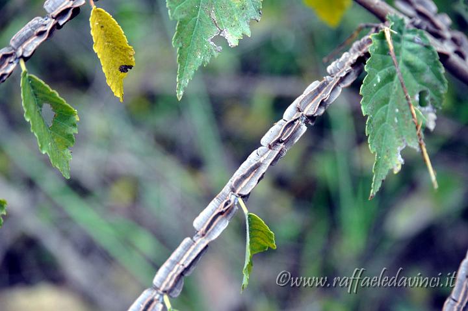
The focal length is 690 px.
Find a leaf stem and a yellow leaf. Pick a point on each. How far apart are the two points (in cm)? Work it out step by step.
Leaf stem: pixel (411, 109), depth: about 19.8 cm
Yellow leaf: pixel (111, 49), depth: about 18.8 cm
Gap in the image plane: about 8.6 cm
Depth gap = 19.8 - 18.8 = 1.0 cm
Total distance = sqrt(gap in the image plane^2 + depth gap^2) = sqrt(8.6^2 + 1.0^2) = 8.7 cm
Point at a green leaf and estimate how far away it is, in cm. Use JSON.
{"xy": [392, 95], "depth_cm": 19.9}
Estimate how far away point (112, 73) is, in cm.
18.8
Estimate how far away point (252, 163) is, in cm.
18.9
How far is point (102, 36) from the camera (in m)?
0.186
